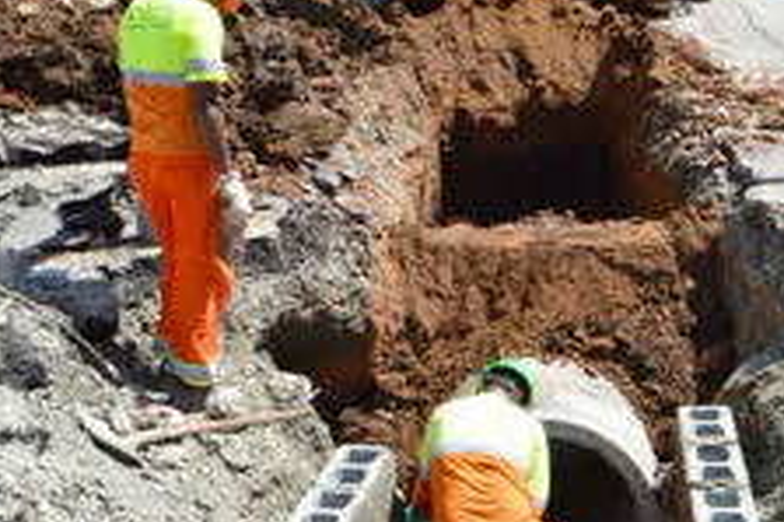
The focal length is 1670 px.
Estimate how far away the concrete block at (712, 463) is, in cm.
640.6
